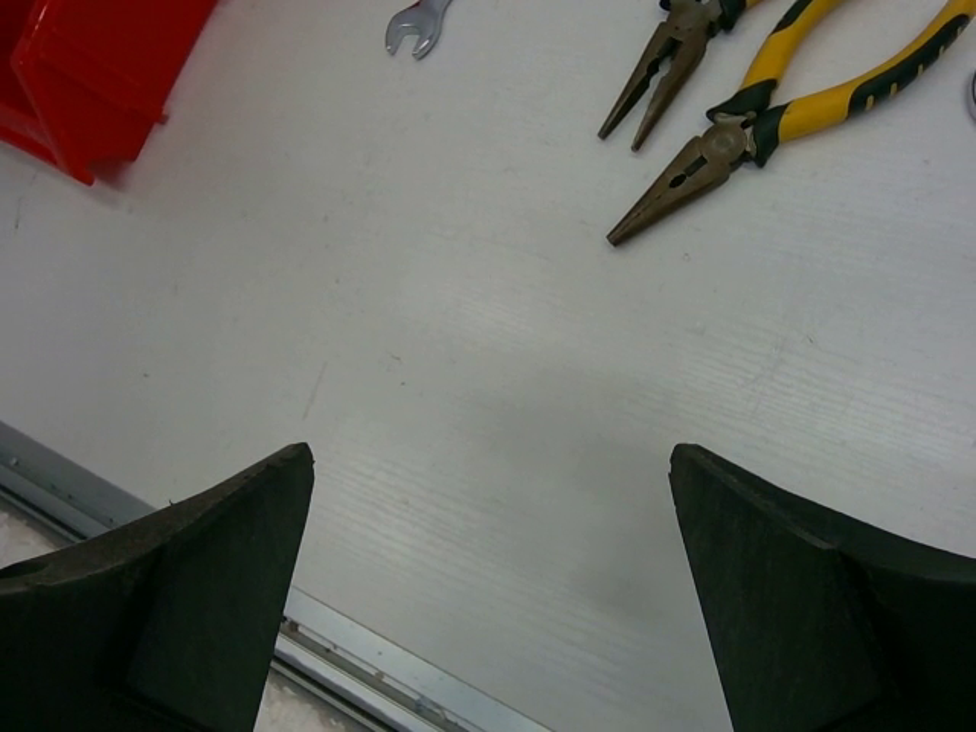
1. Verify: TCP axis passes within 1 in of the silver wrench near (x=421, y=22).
No.
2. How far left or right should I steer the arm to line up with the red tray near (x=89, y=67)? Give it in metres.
0.209 m to the left.
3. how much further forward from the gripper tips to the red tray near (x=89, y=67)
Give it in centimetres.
24.6 cm more.
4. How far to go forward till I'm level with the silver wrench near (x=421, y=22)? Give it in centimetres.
About 26.5 cm, forward only.
